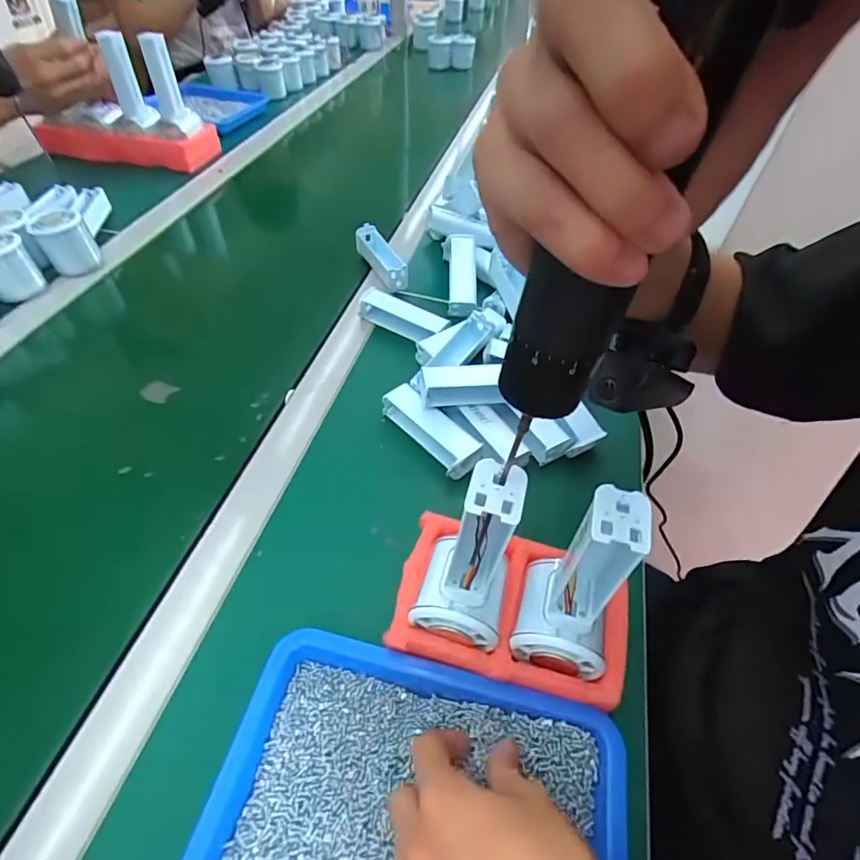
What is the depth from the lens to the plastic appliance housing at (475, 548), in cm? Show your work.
Opposite edges: (513, 464), (452, 636)
Actual size across the line of sight: about 10.2 cm
Size in pixels = sqrt((513 - 452)^2 + (636 - 464)^2) = 182 px
Focal length: about 490 px
Depth = focal length * actual size / size in pixels = 490 * 10.2 / 182 = 27.5 cm
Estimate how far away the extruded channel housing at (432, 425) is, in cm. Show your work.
Opposite edges: (391, 390), (472, 468)
Actual size across the line of sight: about 10.2 cm
Size in pixels = sqrt((472 - 391)^2 + (468 - 390)^2) = 112 px
Depth = focal length * actual size / size in pixels = 490 * 10.2 / 112 = 44.6 cm
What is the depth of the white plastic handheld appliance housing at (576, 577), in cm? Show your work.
Opposite edges: (614, 485), (545, 666)
Actual size across the line of sight: about 10.5 cm
Size in pixels = sqrt((614 - 545)^2 + (666 - 485)^2) = 194 px
Depth = focal length * actual size / size in pixels = 490 * 10.5 / 194 = 26.5 cm
